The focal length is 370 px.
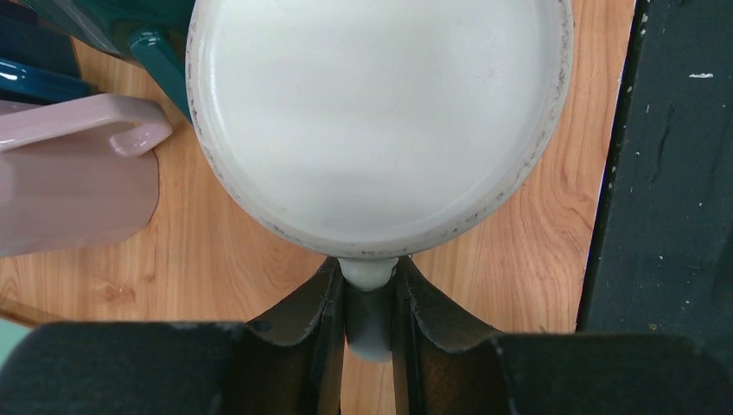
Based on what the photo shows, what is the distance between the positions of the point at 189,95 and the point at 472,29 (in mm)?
78

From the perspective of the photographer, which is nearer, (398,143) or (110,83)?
(398,143)

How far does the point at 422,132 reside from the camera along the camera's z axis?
0.311ft

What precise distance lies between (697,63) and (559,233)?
96 millimetres

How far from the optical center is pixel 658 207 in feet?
0.573

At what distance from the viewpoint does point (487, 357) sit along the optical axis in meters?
0.042

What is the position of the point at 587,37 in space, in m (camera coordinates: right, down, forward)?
(0.103, -0.084, 0.178)

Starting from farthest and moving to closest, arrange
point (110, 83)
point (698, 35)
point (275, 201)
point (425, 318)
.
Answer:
point (110, 83) > point (698, 35) > point (275, 201) > point (425, 318)

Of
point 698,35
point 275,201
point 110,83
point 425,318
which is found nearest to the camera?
point 425,318

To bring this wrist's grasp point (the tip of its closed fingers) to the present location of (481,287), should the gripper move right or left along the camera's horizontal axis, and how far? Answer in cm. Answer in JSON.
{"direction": "right", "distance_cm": 5.9}

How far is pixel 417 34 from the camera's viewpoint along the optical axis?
9.3 cm

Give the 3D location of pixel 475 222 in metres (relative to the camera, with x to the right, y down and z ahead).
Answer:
(0.027, 0.003, 0.097)

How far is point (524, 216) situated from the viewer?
19.1 centimetres

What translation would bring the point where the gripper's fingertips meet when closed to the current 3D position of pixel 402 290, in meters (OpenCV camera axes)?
(0.010, 0.005, -0.044)

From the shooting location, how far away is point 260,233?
0.225m

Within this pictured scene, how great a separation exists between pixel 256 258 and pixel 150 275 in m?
0.080

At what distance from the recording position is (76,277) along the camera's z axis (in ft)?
0.855

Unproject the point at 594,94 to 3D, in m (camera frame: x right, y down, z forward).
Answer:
(0.107, -0.056, 0.179)

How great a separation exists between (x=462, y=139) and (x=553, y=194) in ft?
0.380

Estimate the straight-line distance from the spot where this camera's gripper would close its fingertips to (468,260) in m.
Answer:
0.072

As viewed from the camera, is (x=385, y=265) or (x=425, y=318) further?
(x=385, y=265)

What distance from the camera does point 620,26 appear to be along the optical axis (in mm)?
174

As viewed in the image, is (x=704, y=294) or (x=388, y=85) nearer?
(x=388, y=85)

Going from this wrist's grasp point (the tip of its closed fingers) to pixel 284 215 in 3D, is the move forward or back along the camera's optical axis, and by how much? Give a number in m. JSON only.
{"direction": "back", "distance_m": 0.047}

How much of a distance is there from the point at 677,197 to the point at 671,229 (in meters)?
0.015

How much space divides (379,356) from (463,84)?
91 mm

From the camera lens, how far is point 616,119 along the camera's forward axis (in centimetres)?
17.8
